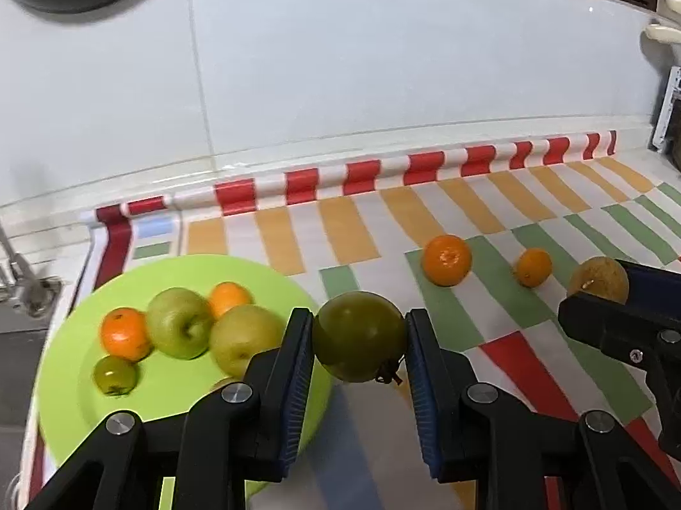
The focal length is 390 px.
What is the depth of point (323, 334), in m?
0.110
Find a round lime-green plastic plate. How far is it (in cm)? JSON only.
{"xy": [159, 400], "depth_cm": 21.9}
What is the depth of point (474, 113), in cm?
45.6
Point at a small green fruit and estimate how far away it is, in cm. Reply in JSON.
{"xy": [114, 375], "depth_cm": 20.8}
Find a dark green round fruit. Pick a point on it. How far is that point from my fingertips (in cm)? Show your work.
Where the fingertips would meet: at (358, 322), depth ≈ 13.1 cm
Dark green round fruit: at (361, 345), depth ≈ 10.7 cm
Forward = object depth − fingertip depth = 10.7 − 13.1 = -2.4 cm
Right of the fingertips ≈ 0.1 cm
Down from the fingertips ≈ 0.1 cm
Total distance = √(forward² + right² + down²) = √((-2.4)² + 0.1² + 0.1²) = 2.4 cm
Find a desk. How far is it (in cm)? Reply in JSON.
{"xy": [492, 342], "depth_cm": 27.0}
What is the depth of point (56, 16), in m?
0.250
